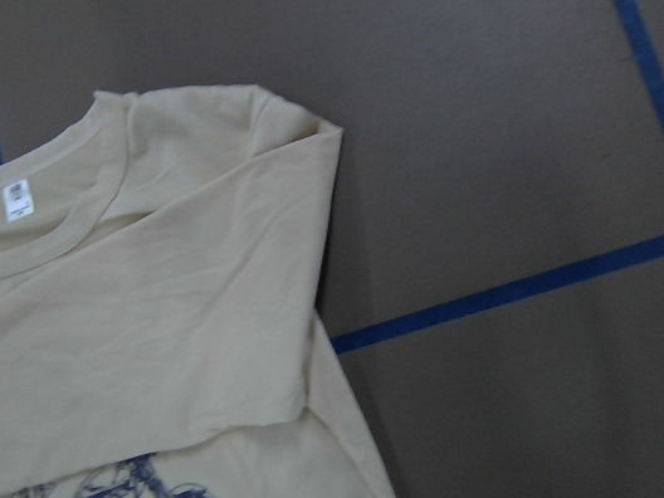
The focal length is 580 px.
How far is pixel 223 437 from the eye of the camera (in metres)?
0.34

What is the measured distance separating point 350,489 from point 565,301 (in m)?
0.15

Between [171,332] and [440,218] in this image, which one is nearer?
[440,218]

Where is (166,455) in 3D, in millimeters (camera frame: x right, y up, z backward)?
(-99, -124, -345)

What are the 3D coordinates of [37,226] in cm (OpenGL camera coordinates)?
(-19.8, 1.5, -38.8)

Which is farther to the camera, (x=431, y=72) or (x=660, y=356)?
(x=431, y=72)

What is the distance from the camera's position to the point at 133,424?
348 mm

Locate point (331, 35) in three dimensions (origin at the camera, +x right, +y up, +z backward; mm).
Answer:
(0, 126, -346)

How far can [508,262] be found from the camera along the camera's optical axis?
0.31 m

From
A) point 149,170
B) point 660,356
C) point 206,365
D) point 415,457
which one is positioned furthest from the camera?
point 149,170

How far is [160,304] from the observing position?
356 millimetres

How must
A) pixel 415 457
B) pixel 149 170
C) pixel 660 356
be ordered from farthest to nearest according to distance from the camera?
pixel 149 170 → pixel 415 457 → pixel 660 356

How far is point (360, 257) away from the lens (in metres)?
0.33

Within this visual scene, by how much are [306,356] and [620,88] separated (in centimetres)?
21.6

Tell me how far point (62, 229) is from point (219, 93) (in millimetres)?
139

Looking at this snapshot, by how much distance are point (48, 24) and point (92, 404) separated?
26.0 cm

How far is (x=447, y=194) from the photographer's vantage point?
32.0cm

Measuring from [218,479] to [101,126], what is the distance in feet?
0.78

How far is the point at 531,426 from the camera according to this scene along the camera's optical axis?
29.9cm

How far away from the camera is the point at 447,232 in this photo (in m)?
0.32

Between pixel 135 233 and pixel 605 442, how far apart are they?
0.950ft

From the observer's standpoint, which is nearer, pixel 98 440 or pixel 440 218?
pixel 440 218

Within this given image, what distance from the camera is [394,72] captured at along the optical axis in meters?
0.33
